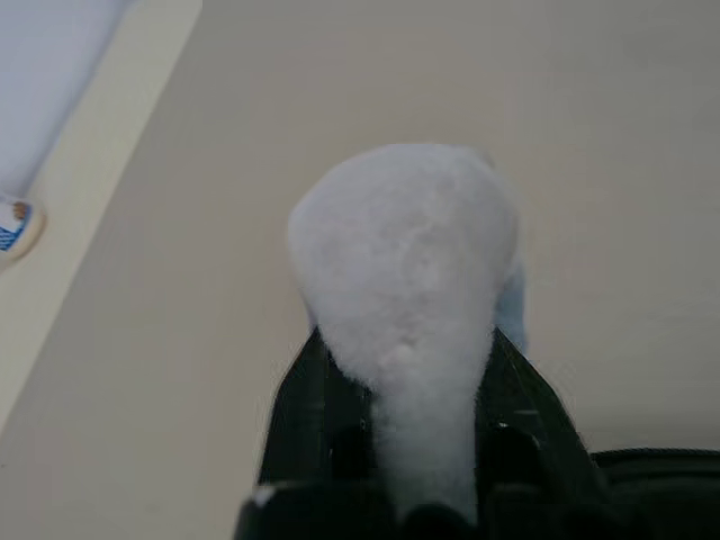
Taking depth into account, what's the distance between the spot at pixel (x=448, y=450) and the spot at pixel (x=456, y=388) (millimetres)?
8mm
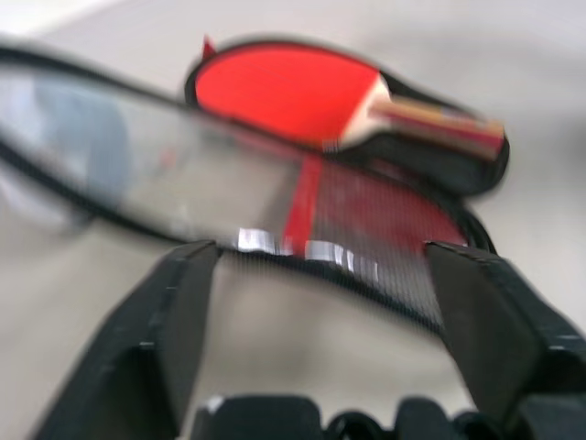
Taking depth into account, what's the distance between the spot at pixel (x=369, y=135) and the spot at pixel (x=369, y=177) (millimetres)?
56mm
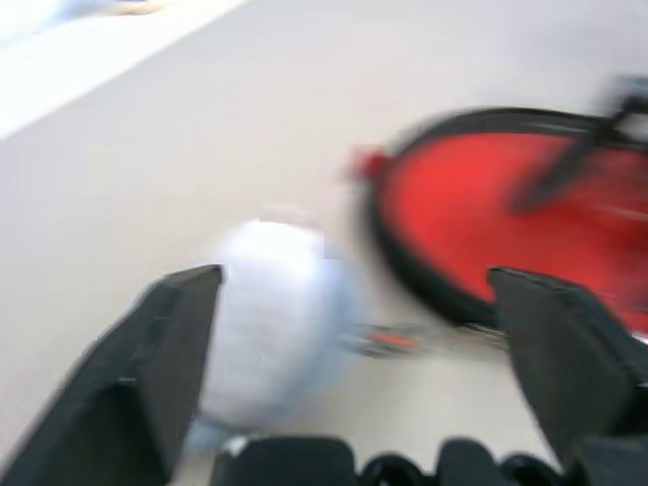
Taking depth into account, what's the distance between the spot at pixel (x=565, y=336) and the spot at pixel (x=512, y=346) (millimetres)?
22mm
